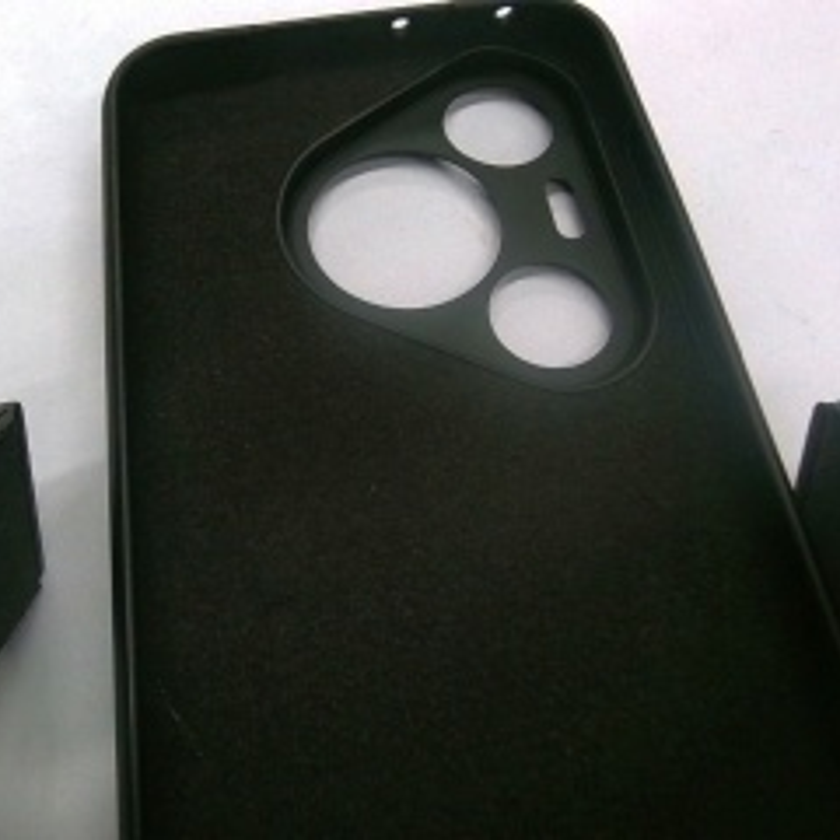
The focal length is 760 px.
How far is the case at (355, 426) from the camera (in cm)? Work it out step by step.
Real size ≈ 8.6 cm
Edges: (113, 431), (760, 418)
Size in the image = √((760 − 113)² + (431 − 418)²) = 647 px
Distance from the camera = focal length × real size / size in the image = 760 × 8.6 / 647 = 10.1 cm
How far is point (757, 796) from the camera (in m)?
0.075
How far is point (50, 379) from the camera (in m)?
0.110
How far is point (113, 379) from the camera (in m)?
0.103
